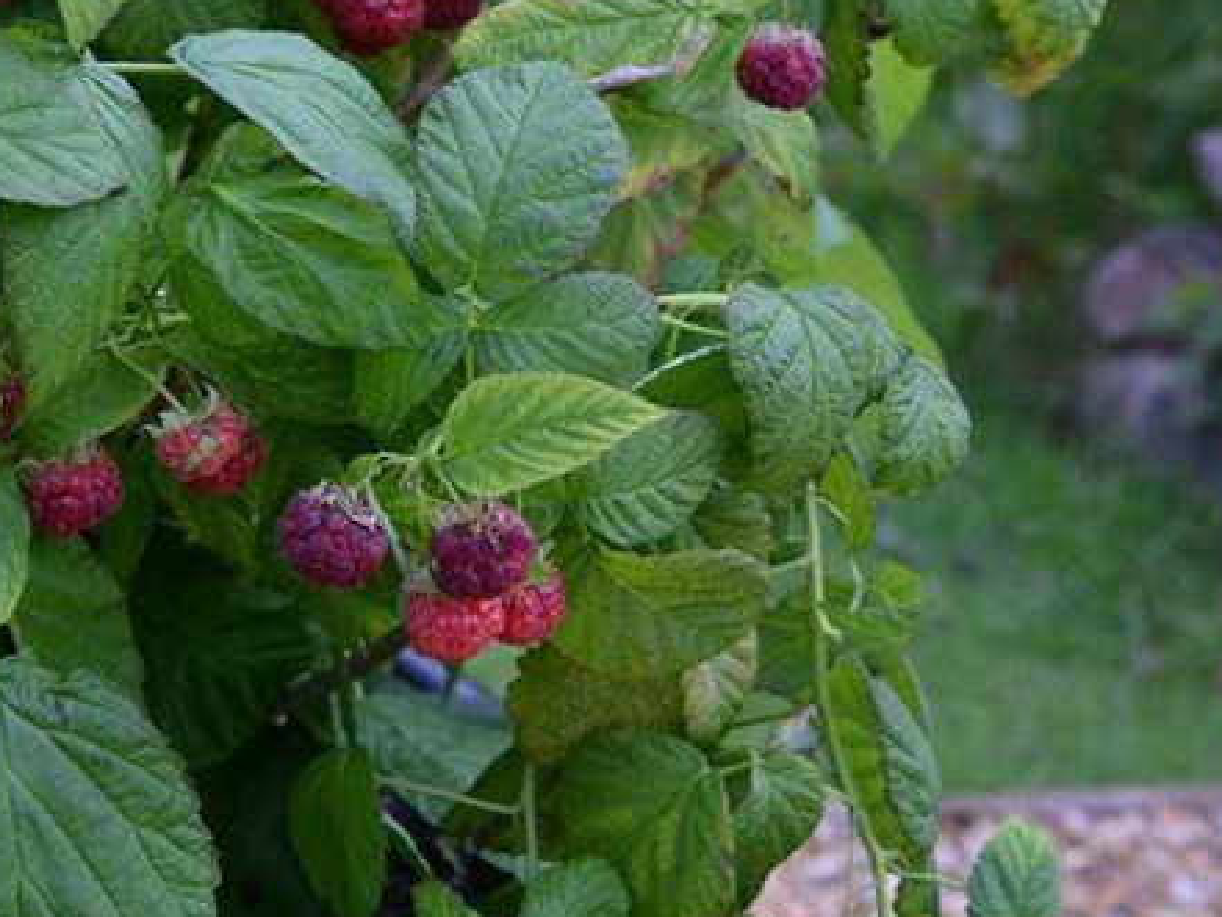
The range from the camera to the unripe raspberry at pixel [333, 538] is 692 millimeters.
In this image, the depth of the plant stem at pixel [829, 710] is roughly 821 millimeters.
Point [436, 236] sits 730 millimeters from the camera.
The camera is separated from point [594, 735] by 802 millimeters.
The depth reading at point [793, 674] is 859 millimeters.
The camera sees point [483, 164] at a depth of 728 millimeters.
